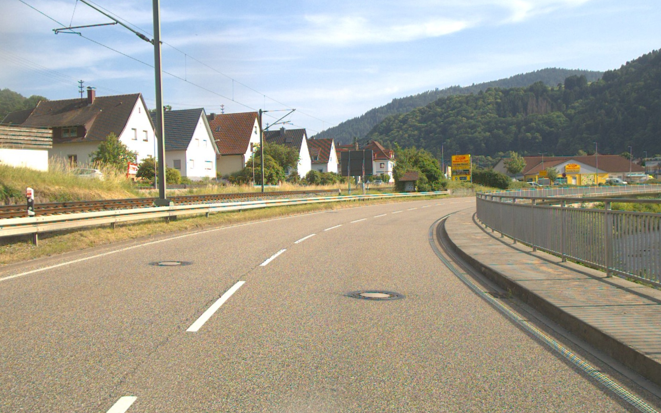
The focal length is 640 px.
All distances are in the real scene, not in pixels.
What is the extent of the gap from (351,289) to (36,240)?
7.38 metres

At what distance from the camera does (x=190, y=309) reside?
797 centimetres

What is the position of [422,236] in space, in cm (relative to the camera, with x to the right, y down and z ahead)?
(317, 98, 2203)

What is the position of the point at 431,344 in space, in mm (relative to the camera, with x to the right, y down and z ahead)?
(1014, 1315, 6438)

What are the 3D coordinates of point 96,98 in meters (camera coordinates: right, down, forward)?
(-26.20, -11.56, 71.44)

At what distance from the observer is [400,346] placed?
634cm

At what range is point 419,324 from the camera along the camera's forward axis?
24.5 ft

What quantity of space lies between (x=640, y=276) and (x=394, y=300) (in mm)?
3465

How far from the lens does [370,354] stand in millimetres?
6023

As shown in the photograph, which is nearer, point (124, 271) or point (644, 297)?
point (644, 297)

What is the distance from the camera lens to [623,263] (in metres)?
9.75

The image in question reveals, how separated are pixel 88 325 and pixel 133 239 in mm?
10653

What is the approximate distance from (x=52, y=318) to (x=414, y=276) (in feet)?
21.6

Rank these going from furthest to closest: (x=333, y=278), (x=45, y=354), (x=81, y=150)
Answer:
(x=81, y=150)
(x=333, y=278)
(x=45, y=354)

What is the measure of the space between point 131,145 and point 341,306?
64248mm

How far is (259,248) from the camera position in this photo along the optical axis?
16.3 meters

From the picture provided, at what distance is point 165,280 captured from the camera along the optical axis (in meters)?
10.2

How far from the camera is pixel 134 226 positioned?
1872cm

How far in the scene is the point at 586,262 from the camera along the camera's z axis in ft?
38.0

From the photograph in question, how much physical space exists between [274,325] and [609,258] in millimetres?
5963

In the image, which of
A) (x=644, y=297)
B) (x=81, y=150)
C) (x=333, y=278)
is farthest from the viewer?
(x=81, y=150)

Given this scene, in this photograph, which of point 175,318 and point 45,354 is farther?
point 175,318

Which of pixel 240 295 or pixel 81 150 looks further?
pixel 81 150
